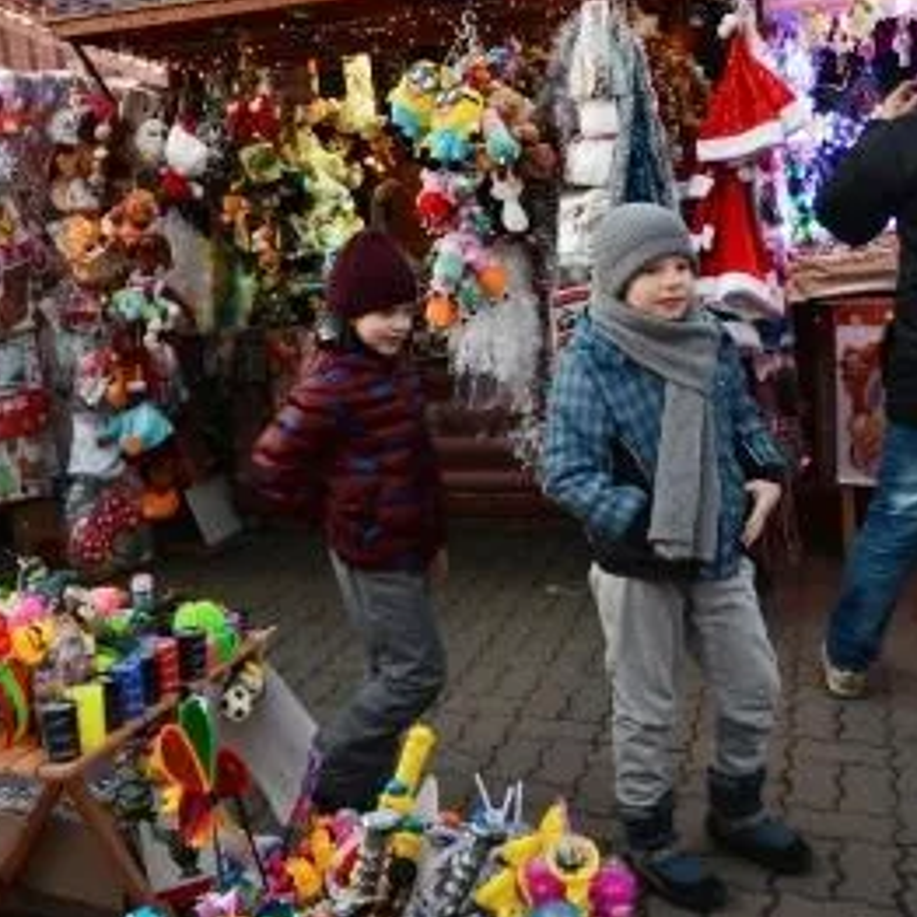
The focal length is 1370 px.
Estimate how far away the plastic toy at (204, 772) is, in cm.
250.4
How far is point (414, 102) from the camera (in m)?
5.203
